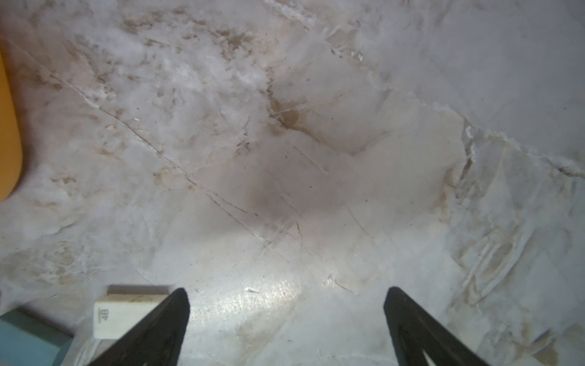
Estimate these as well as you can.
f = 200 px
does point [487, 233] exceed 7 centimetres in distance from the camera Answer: Yep.
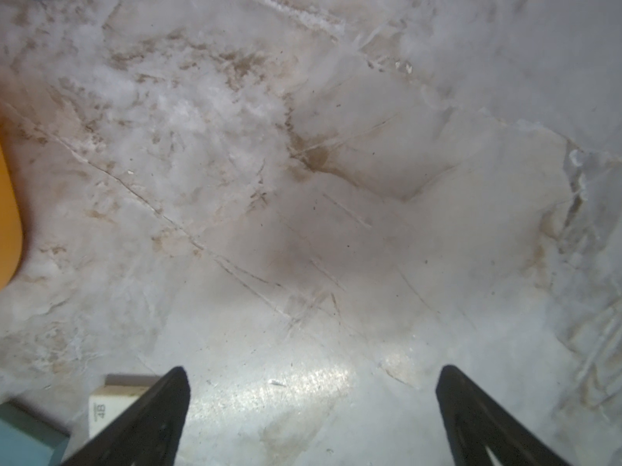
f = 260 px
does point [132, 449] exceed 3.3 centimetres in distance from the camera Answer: Yep.
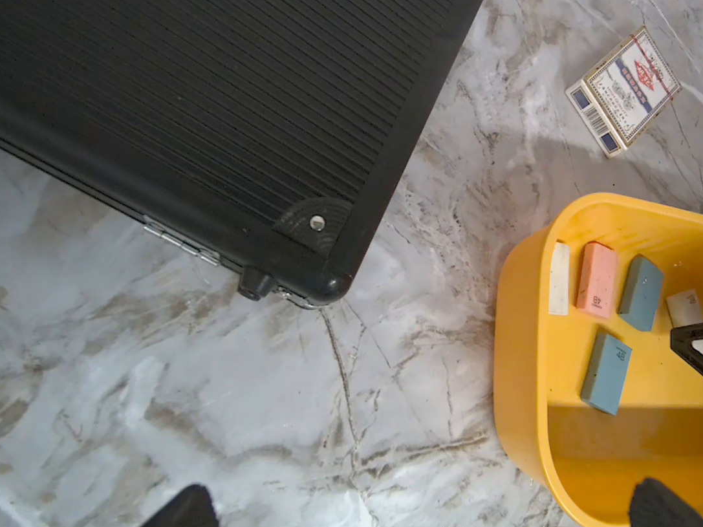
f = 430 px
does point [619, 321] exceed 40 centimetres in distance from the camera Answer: Nope.
